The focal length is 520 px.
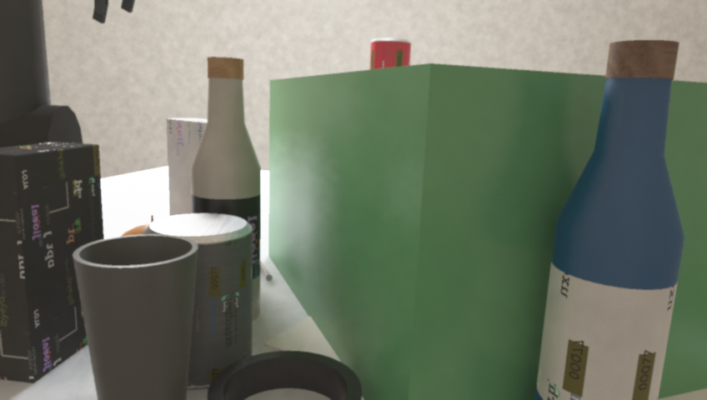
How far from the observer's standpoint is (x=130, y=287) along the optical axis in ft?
0.869

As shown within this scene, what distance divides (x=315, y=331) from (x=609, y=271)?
265 mm

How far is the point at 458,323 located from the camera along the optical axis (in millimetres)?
289

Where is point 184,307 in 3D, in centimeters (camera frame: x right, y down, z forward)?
(-9.5, 6.1, 29.0)

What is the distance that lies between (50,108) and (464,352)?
16.40 inches

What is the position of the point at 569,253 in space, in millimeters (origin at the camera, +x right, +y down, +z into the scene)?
(110, 27, 262)

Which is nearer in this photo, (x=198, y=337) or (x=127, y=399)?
(x=127, y=399)

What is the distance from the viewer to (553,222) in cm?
29.8

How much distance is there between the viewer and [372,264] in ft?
1.086

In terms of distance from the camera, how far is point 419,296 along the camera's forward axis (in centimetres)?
27.6

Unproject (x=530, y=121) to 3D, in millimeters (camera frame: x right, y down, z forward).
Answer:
(96, -43, 279)

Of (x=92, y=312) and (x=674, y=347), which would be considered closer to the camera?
(x=92, y=312)

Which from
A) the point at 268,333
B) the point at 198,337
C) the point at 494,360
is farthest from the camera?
the point at 268,333

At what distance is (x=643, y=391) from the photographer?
0.843 ft

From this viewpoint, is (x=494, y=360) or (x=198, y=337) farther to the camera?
(x=198, y=337)

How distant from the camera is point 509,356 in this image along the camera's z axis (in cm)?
30.7

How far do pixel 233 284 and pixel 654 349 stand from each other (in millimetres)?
250

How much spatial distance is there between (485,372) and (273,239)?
0.370 m

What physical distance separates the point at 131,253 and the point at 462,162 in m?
0.207

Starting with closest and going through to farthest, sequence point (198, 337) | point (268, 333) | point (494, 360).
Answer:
point (494, 360) → point (198, 337) → point (268, 333)

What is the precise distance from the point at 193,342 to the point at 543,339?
221 millimetres

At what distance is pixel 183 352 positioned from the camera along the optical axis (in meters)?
0.298

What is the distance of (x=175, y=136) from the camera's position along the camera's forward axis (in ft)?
1.853
